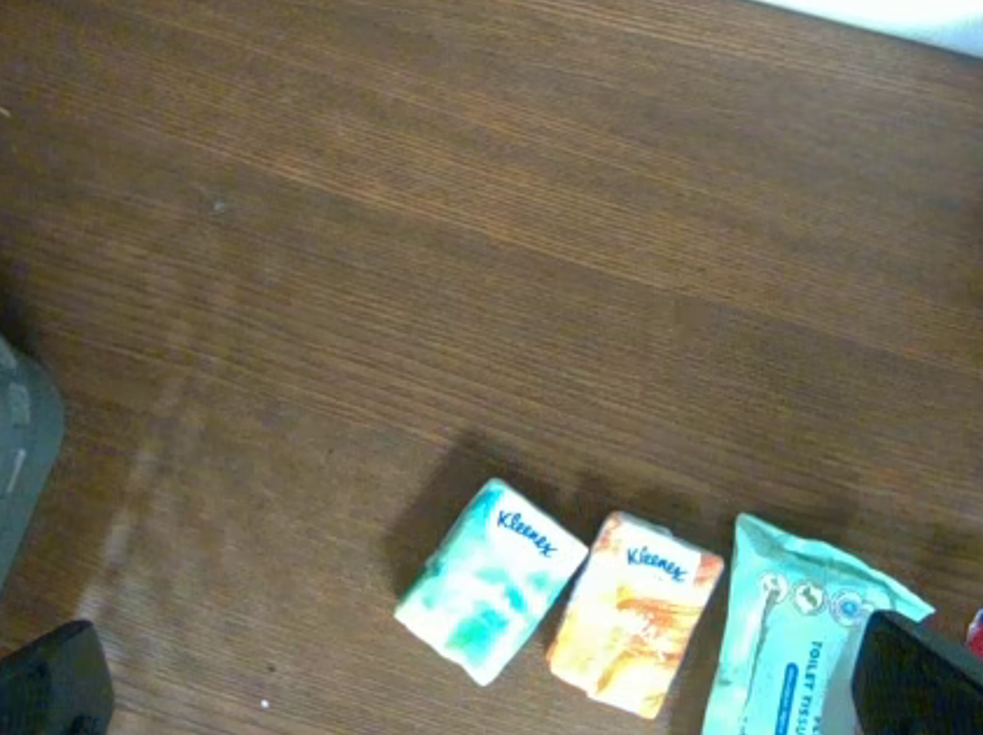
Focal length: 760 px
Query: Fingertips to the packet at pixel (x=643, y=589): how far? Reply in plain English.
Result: Distance from the fingertips to the packet at pixel (x=643, y=589): 24.7 cm.
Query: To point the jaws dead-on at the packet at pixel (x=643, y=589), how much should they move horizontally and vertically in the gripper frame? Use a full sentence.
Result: Move the gripper 6.7 cm to the right and 14.9 cm down.
